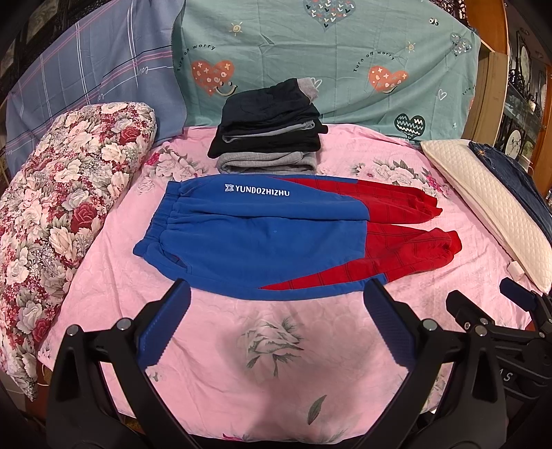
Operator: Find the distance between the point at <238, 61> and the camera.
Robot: approx. 514 millimeters
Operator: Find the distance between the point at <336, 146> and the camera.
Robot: approx. 590 millimeters
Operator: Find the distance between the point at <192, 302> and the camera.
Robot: approx. 274 millimeters
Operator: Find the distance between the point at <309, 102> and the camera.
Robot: approx. 414 millimeters
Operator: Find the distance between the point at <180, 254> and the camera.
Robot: approx. 322 millimeters
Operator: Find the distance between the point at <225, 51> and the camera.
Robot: approx. 486 millimeters
